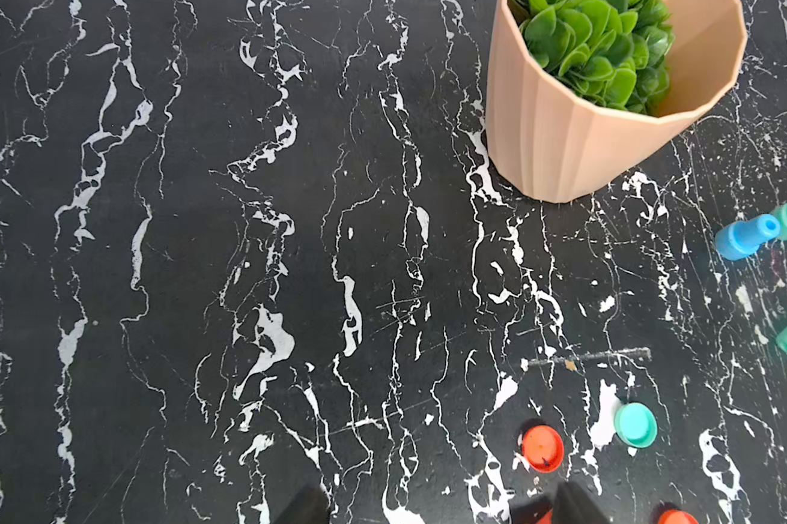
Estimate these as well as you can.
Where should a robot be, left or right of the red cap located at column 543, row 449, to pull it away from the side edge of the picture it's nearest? left
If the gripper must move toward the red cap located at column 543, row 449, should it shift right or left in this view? right
